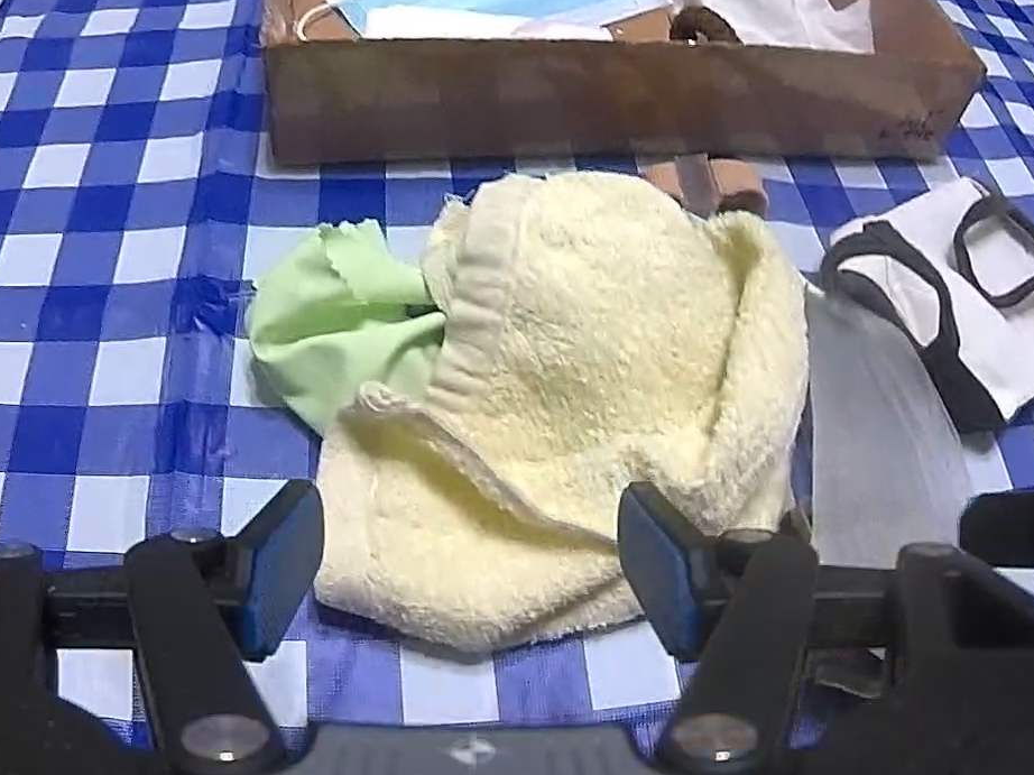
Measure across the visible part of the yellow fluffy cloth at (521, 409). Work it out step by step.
Actual size ~ 12.5 cm
Edge pixels: (363, 387), (789, 448)
Size in pixels = sqrt((789 - 363)**2 + (448 - 387)**2) = 430 px
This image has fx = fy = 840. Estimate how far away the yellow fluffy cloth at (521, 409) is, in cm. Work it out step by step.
Depth = focal length * actual size / size in pixels = 840 * 12.5 / 430 = 24.4 cm
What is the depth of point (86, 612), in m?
0.084
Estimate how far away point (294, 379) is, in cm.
26.8
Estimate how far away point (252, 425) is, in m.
0.276
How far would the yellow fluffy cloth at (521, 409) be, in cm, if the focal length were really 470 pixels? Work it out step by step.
Depth = focal length * actual size / size in pixels = 470 * 12.5 / 430 = 13.7 cm
